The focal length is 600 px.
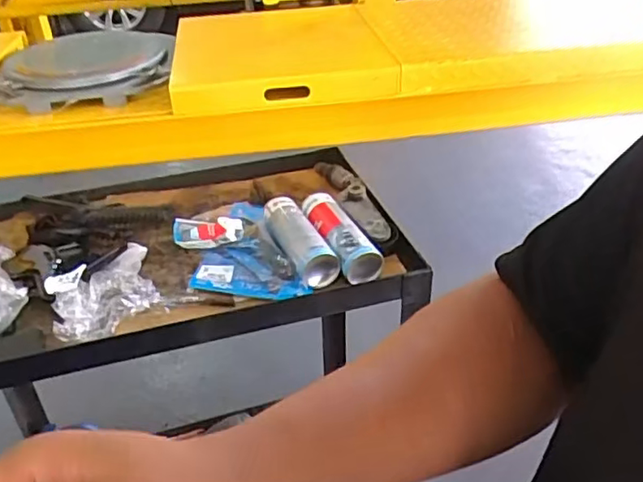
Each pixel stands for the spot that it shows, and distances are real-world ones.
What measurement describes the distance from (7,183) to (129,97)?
12.18 inches

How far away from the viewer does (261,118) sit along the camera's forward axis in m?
1.17

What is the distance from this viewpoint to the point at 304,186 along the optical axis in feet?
3.94

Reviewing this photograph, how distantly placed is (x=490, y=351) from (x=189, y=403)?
1.48 meters

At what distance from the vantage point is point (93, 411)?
1551mm

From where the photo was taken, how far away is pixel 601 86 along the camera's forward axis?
4.108 ft

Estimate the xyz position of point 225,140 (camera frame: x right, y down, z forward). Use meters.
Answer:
(-0.195, -0.203, 1.211)

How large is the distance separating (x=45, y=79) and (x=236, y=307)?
616 millimetres

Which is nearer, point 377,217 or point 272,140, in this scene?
point 377,217

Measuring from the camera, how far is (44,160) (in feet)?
3.78

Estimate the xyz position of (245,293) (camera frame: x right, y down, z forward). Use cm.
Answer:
(-11.9, 8.2, 93.8)

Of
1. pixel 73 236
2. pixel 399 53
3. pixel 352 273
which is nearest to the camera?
pixel 352 273

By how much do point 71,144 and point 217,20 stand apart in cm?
53.0

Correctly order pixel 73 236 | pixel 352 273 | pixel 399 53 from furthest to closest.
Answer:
pixel 399 53 → pixel 73 236 → pixel 352 273

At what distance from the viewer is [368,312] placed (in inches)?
37.54

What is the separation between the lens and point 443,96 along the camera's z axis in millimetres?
1190

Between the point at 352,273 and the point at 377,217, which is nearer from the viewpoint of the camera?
the point at 352,273

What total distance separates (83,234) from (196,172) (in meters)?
0.28

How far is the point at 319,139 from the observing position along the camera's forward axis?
4.165 feet

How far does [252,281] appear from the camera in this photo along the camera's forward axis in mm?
951

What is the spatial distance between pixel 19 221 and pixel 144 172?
259mm

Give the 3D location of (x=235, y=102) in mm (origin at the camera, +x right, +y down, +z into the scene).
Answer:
(-163, -260, 1125)

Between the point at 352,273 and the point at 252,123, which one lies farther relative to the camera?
the point at 252,123
